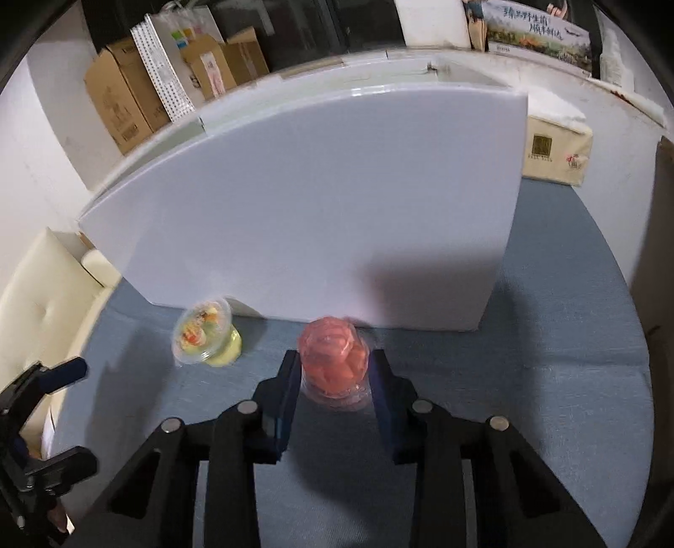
- Which one's nearer, point (196, 249) or point (243, 353)?
- Point (196, 249).
- i need the depth for point (447, 360)
Use centimetres. Roughly is fine.
- 12cm.
- Point (424, 424) and point (228, 381): how much farther off is the second one? Use centimetres. Roughly is fine.
- 8cm.
- Answer this for the image: point (167, 174) closer to the camera than point (530, 302)? Answer yes or no.
- Yes.
